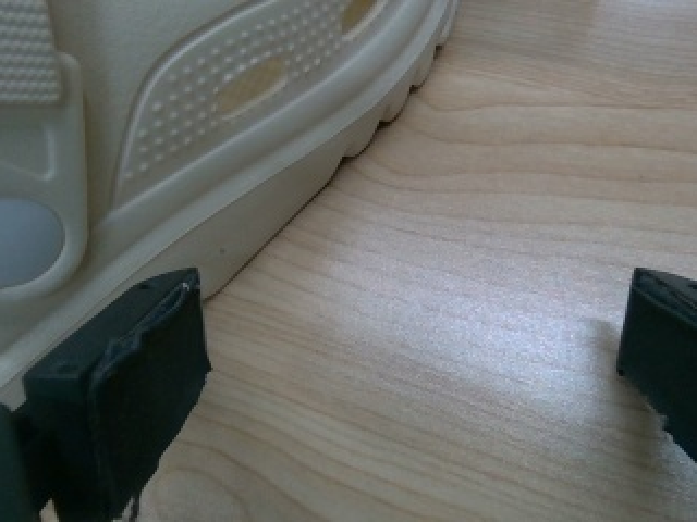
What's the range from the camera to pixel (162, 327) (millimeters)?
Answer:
73
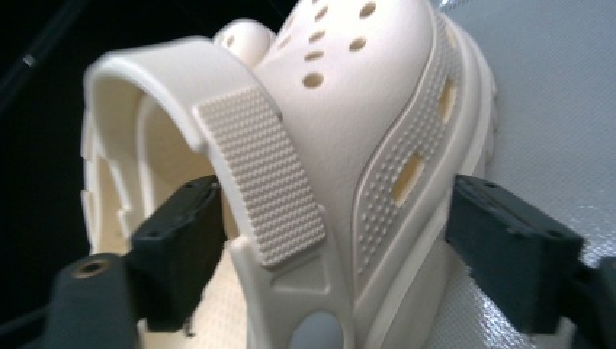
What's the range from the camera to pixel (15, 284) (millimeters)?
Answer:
757
